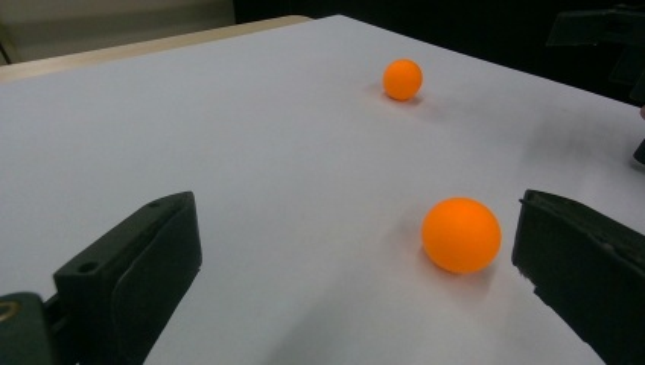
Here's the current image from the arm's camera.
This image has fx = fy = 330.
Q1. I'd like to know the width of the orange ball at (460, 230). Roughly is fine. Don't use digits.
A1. thirty-nine millimetres

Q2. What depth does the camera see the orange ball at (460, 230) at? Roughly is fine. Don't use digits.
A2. one hundred sixty-five millimetres

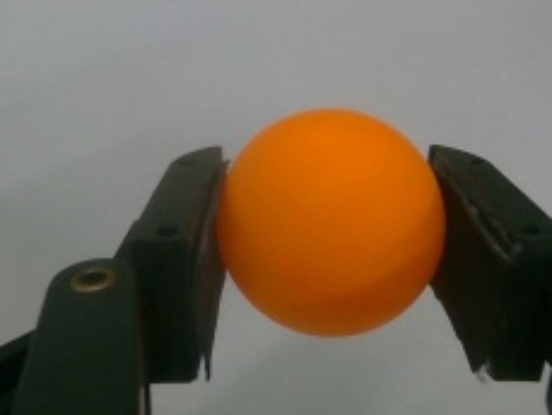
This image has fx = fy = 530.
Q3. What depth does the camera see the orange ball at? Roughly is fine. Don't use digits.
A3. sixty-nine millimetres

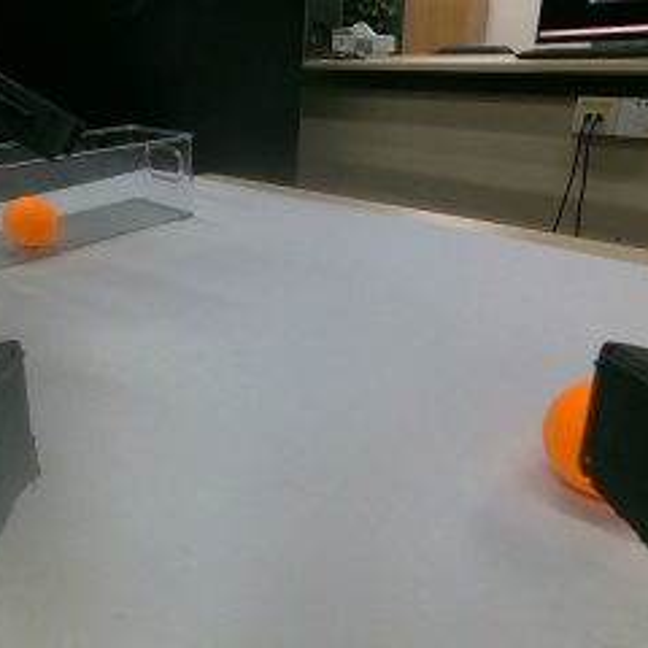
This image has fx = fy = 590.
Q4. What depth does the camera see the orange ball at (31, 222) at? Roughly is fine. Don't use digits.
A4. four hundred twenty-four millimetres

